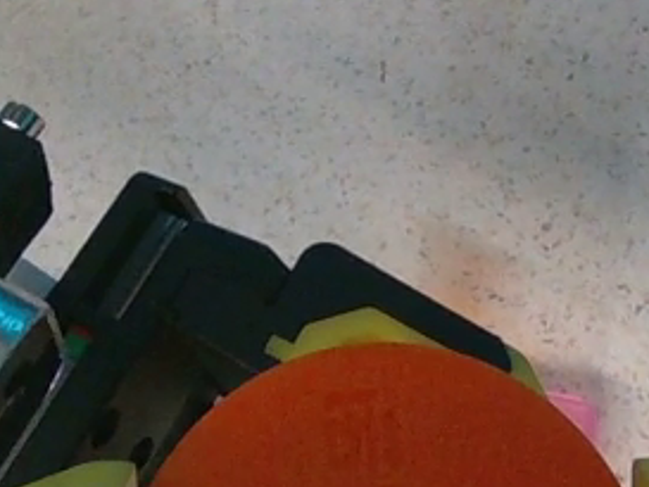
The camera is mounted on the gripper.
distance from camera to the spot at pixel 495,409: 0.083 m
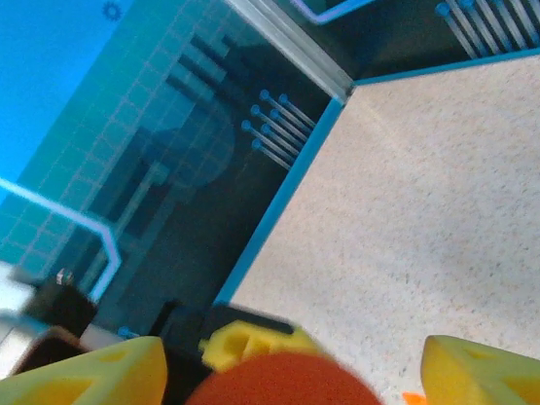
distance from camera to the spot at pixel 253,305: 0.660 m
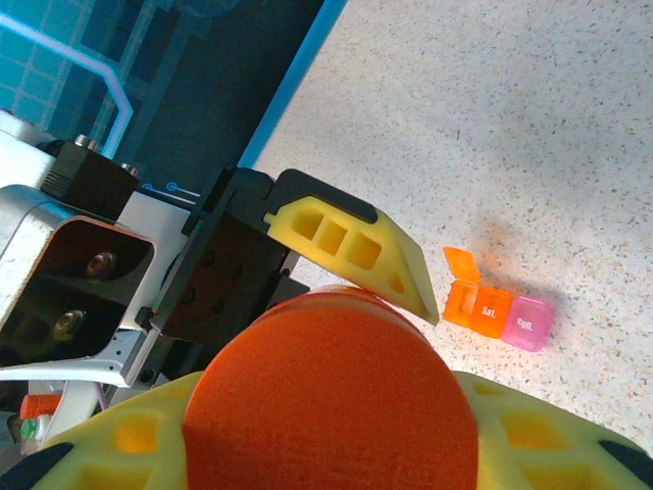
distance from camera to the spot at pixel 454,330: 0.378 m
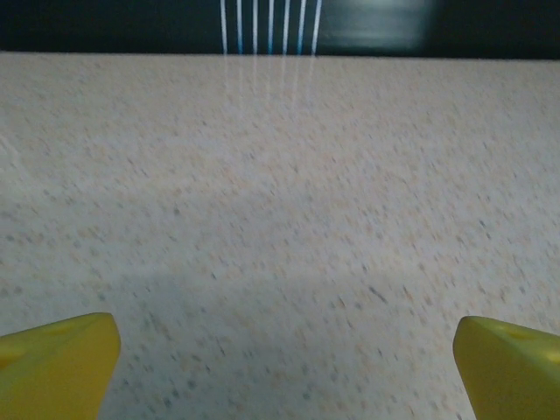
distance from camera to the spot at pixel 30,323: 0.171 m
